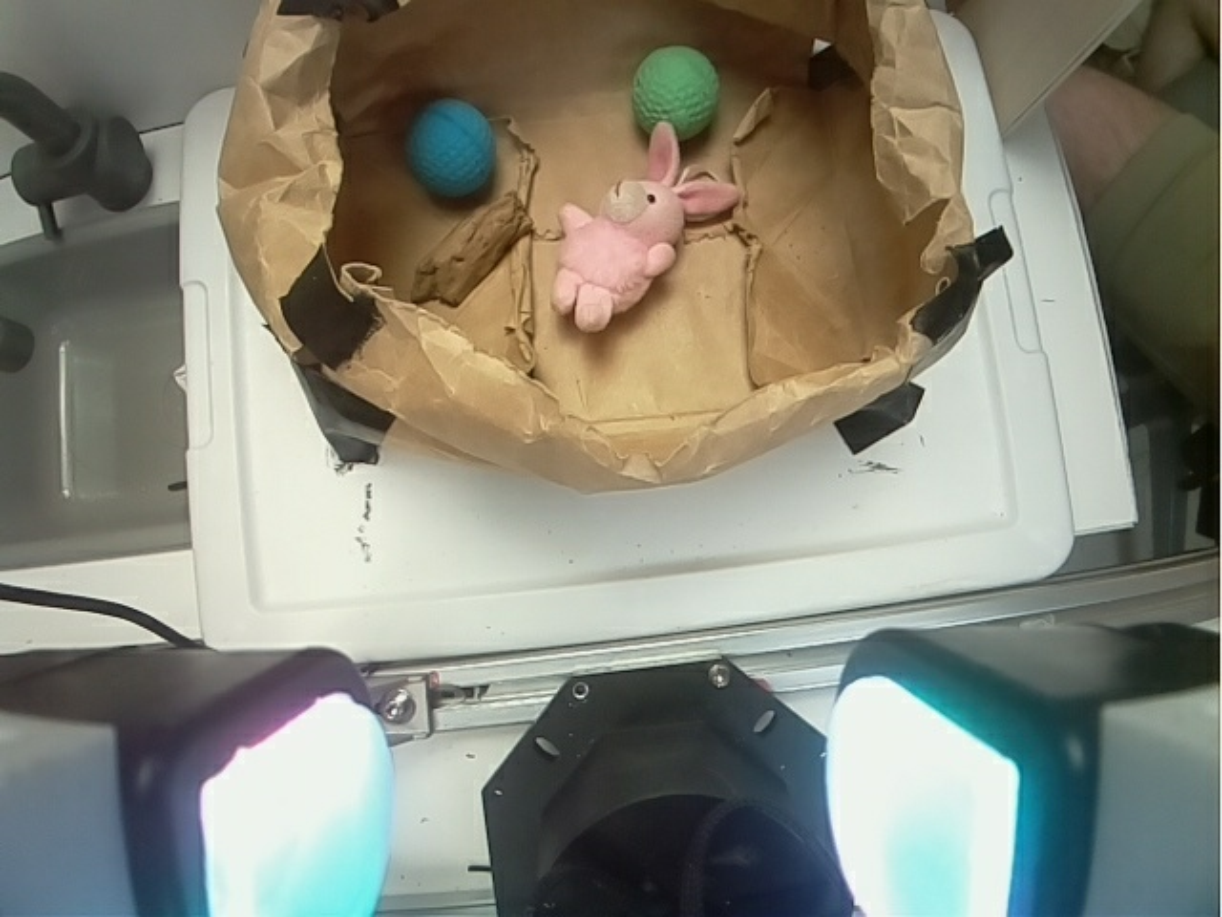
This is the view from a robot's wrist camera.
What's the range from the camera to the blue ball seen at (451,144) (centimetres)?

26.2 centimetres.

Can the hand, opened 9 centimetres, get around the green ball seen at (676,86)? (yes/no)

Yes.

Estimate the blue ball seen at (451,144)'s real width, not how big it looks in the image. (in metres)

0.037 metres.

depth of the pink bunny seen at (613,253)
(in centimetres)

26.6 centimetres.

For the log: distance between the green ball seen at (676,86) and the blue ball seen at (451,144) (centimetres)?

10.0 centimetres.

